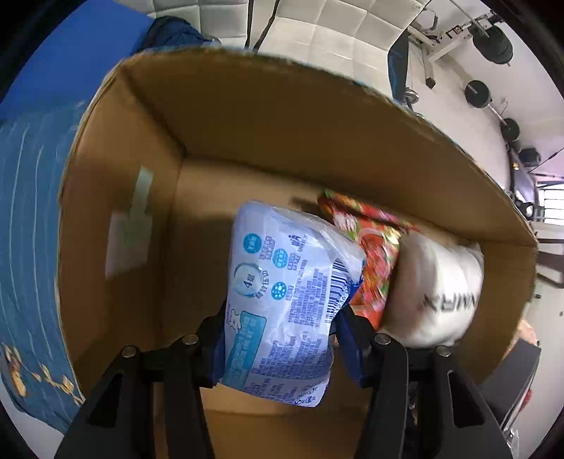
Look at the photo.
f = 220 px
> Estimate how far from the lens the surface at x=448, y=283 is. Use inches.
5.0 inches or so.
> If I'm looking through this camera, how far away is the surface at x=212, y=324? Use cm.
About 8.7 centimetres from the camera.
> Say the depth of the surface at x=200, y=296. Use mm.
Depth: 156 millimetres.
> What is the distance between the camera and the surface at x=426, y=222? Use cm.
Around 18.4 centimetres.
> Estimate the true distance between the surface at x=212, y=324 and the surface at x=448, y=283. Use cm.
That's roughly 16.2 centimetres.
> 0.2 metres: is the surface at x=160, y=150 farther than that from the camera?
No.
